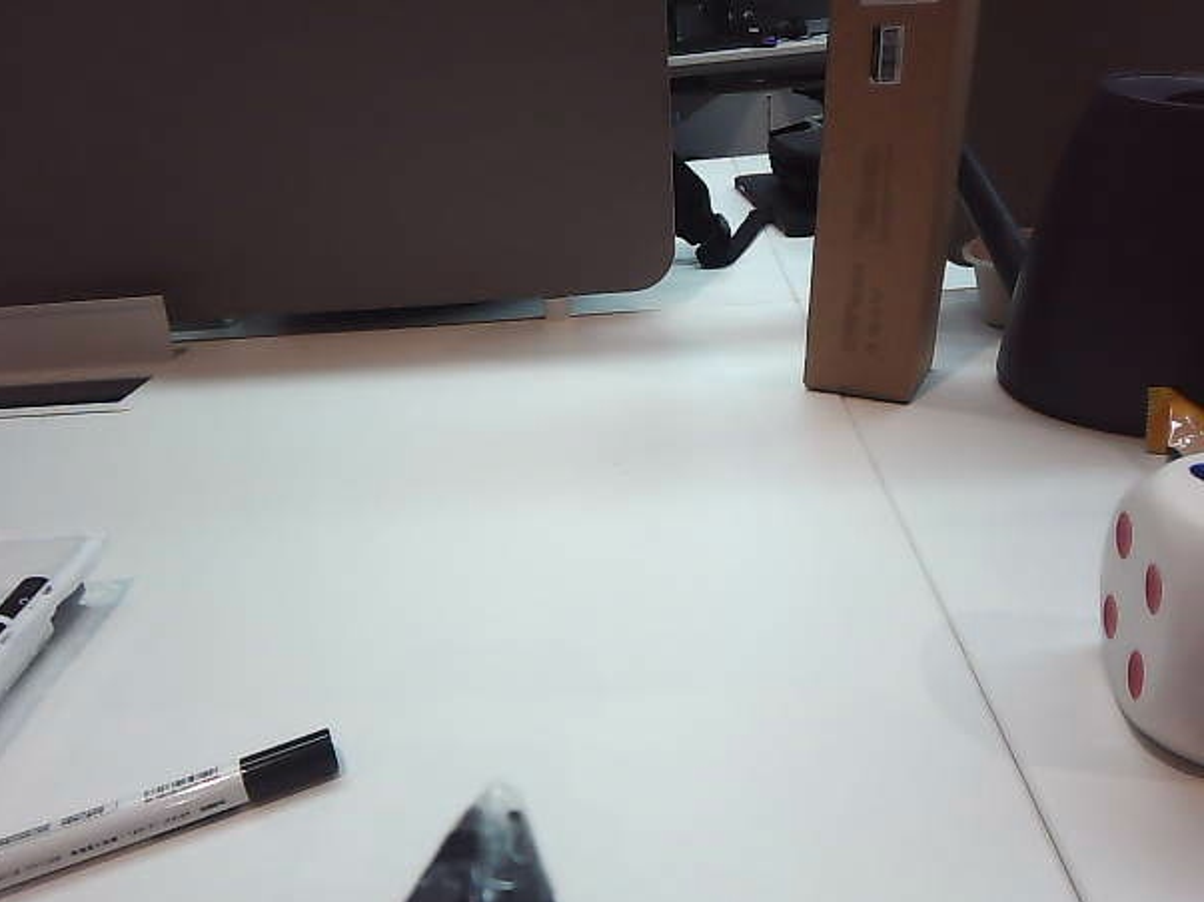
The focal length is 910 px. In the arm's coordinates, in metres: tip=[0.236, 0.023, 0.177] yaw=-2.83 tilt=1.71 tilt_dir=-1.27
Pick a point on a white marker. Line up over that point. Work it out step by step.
White marker: at (124, 809)
Where the gripper would land: below the picture
Gap right in the picture ≈ -0.163 m
Gap up in the picture ≈ 0.164 m
Picture right, in the arm's axes = (cos(yaw), sin(yaw)) = (cos(-2.83), sin(-2.83)) = (-0.952, -0.307)
Picture up, in the arm's axes = (-sin(yaw), cos(yaw)) = (0.307, -0.952)
Move = gap right × picture right + gap up × picture up = -0.163 × (-0.952, -0.307) + 0.164 × (0.307, -0.952) = (0.206, -0.106) m
Goal = tip + move = (0.236, 0.023) + (0.206, -0.106) = (0.442, -0.083) m
Length of the move = √(0.206² + (-0.106)²) = 0.232 m
Lined up before the move (within 0.02 m)? 0.232 ≥ 0.02, so no
